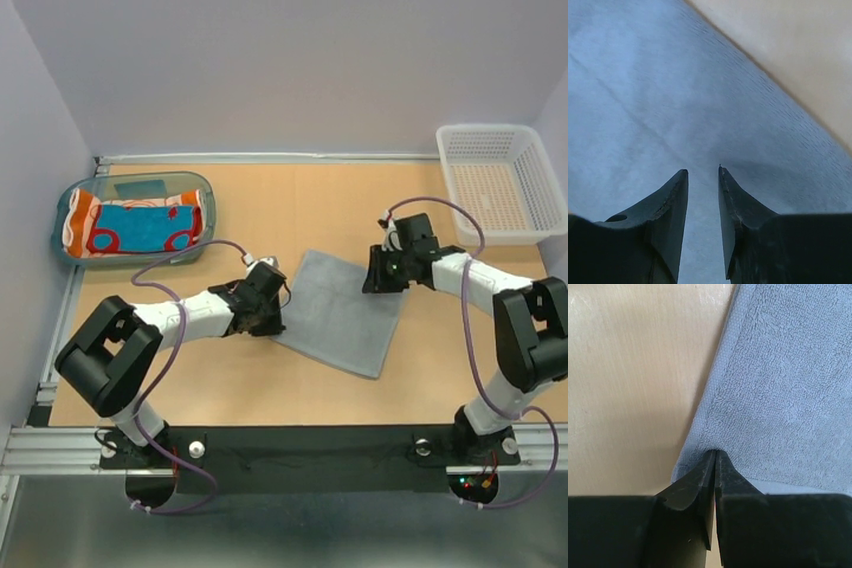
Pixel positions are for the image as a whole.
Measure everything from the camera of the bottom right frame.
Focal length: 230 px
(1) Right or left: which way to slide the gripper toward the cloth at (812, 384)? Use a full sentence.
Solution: To reach the cloth at (812, 384), the hand has to go right.
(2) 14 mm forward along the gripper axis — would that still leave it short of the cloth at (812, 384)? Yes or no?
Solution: Yes
